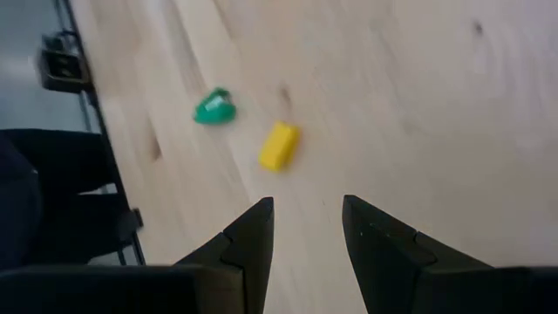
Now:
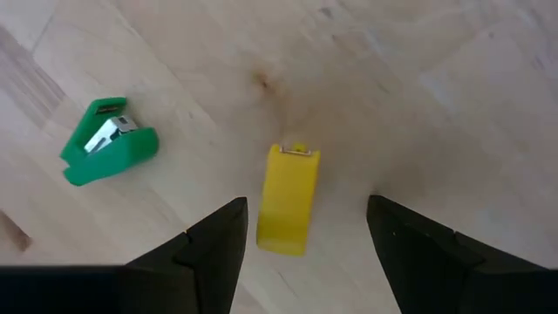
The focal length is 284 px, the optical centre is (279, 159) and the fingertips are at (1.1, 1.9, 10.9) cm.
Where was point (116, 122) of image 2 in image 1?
[221, 99]
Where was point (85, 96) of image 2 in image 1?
[212, 86]
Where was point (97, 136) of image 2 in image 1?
[212, 103]
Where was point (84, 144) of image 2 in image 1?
[205, 105]
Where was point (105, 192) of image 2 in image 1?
[203, 134]
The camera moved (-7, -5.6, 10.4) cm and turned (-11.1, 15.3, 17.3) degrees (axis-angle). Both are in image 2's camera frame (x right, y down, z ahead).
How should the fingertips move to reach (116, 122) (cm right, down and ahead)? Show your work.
In image 1: (221, 99)
Lens distortion: small
Corrected for the turn = (221, 99) rotated by (11.1, -15.3, -17.3) degrees = (102, 65)
Parallax in y = 65 - 122 = -57 px
Pixels from centre = 65 - 159 = -94 px
Depth = (focal length * move down - pixels from centre * move ahead) / parallax = (284 * (-5.6) - (-94) * 10.4) / (-57) = (-1590.4 - (-977.6)) / (-57) = -612.8 / (-57) = 10.8 cm
Right of the camera = (x - centre x) * depth / focal length = (116 - 279) * 10.8 / 284 = -6.2 cm
Down from the camera = (y - centre y) * depth / focal length = (122 - 159) * 10.8 / 284 = -1.4 cm
From the fingertips = (right, down, depth) - fingertips = (-6.2, -1.4, 10.8) - (1.1, 1.9, 10.9) = (-7.3, -3.3, -0.1) cm
If I closed now, would that point be between the fingertips? no
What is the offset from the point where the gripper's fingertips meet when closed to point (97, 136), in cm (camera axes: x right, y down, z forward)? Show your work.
In image 1: (212, 103)
Lens distortion: small
Corrected for the turn = (212, 103) rotated by (11.1, -15.3, -17.3) degrees = (92, 73)
Parallax in y = 73 - 136 = -63 px
Pixels from centre = 73 - 159 = -86 px
Depth = (focal length * move down - pixels from centre * move ahead) / parallax = (284 * (-5.6) - (-86) * 10.4) / (-63) = (-1590.4 - (-894.4)) / (-63) = -696 / (-63) = 11.0 cm
Right of the camera = (x - centre x) * depth / focal length = (97 - 279) * 11.0 / 284 = -7.0 cm
Down from the camera = (y - centre y) * depth / focal length = (136 - 159) * 11.0 / 284 = -0.9 cm
From the fingertips = (right, down, depth) - fingertips = (-7.0, -0.9, 11.0) - (1.1, 1.9, 10.9) = (-8.1, -2.8, 0.1) cm
If I closed now, would that point be between the fingertips? no
